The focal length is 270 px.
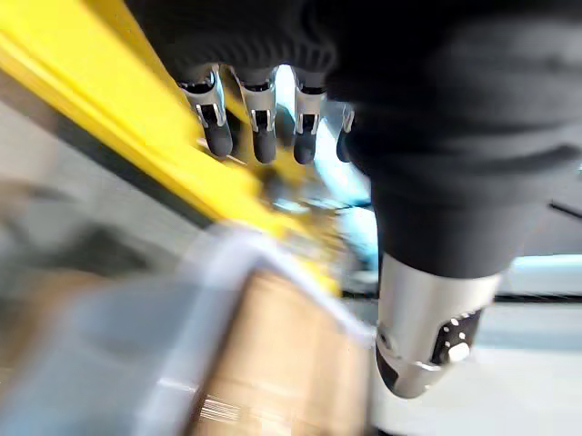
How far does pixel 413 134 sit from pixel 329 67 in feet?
0.084

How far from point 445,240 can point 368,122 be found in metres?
0.036

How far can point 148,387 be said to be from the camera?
15.2 centimetres

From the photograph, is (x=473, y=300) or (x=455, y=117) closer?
(x=455, y=117)

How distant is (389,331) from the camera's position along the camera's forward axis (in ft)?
0.404

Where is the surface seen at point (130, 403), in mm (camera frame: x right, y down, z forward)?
(-94, 99, 154)

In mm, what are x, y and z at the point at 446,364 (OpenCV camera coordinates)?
(65, 61, 121)

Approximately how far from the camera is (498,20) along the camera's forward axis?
38 millimetres

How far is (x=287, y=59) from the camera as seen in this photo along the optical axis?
0.069m

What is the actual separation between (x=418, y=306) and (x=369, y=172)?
2.18 inches

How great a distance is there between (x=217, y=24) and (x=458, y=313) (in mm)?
111

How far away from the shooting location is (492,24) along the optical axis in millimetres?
39

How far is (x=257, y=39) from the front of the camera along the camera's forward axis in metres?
0.065

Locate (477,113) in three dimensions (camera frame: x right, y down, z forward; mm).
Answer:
(32, -20, 49)

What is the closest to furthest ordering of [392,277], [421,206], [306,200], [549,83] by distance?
[549,83]
[421,206]
[392,277]
[306,200]

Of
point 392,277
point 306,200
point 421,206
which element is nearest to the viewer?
point 421,206

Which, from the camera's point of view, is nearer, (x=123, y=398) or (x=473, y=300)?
(x=473, y=300)

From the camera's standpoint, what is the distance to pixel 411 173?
0.201 feet

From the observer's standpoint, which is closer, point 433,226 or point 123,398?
point 433,226

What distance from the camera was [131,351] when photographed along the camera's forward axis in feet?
0.593

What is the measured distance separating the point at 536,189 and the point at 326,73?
0.052m

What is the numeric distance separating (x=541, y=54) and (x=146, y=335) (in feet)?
0.719

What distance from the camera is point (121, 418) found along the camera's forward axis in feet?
0.499
